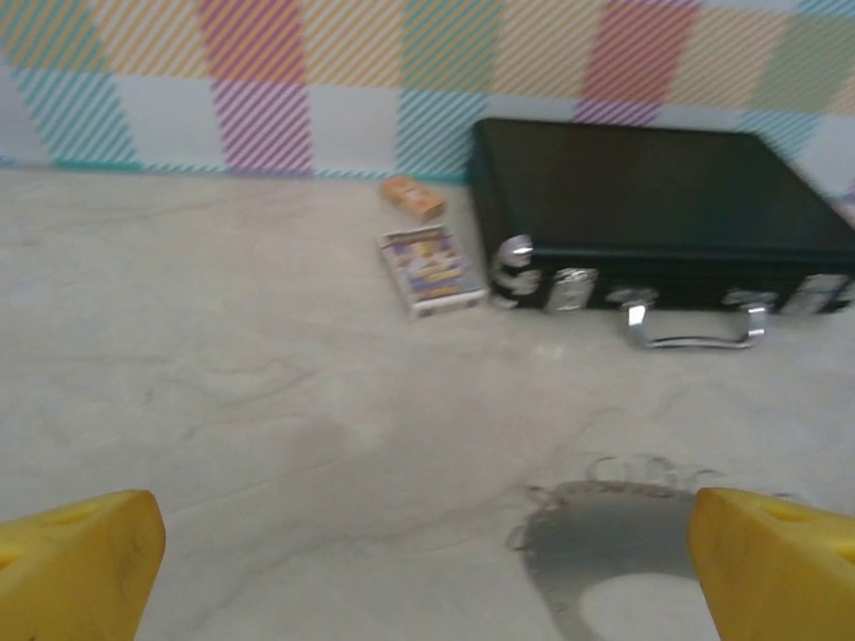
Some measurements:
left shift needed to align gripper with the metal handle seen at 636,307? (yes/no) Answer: no
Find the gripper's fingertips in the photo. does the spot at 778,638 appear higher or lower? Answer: lower
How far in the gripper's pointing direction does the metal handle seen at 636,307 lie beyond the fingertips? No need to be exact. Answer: about 28 cm
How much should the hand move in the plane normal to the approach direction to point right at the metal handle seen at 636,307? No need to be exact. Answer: 16 cm right; 9 cm down
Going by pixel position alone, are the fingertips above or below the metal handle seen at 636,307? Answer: below
